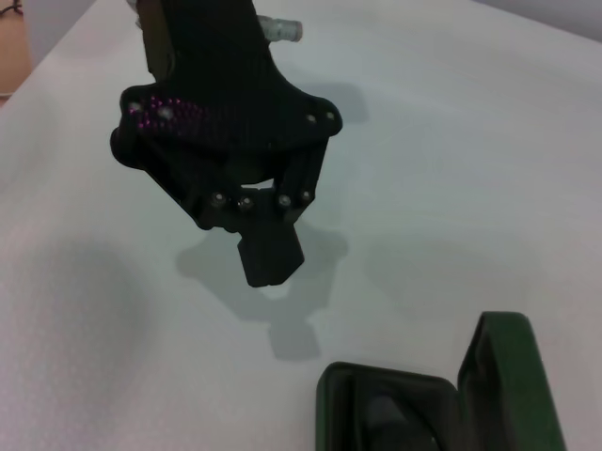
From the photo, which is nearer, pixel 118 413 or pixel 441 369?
pixel 118 413

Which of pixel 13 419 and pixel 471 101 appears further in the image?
pixel 471 101

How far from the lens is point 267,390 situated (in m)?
0.263

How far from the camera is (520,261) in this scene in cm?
36.0

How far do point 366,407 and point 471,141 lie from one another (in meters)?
0.245

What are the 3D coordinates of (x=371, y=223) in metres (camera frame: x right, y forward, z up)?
(0.039, 0.347, 0.003)

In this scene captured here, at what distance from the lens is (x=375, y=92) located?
436 millimetres

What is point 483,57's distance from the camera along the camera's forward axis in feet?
1.681

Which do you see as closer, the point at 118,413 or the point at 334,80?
the point at 118,413

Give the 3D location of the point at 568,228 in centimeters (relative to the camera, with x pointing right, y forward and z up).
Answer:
(17.9, 39.3, -0.1)

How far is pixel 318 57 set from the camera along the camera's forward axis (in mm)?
445

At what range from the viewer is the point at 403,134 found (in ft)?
1.352

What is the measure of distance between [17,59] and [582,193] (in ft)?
4.533

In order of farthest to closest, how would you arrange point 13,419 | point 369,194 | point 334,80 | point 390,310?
point 334,80 → point 369,194 → point 390,310 → point 13,419

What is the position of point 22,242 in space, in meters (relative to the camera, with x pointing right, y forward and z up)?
(-0.137, 0.277, -0.007)

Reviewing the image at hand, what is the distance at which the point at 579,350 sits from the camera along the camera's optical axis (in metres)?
0.326

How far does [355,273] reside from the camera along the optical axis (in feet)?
1.048

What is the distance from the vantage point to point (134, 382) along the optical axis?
24.9 cm

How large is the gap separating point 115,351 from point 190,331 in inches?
1.35

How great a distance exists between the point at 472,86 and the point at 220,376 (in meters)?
0.335

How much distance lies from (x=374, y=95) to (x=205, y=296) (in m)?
0.225

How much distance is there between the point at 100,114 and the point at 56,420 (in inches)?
7.32

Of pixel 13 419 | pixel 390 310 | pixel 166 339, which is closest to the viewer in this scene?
pixel 13 419
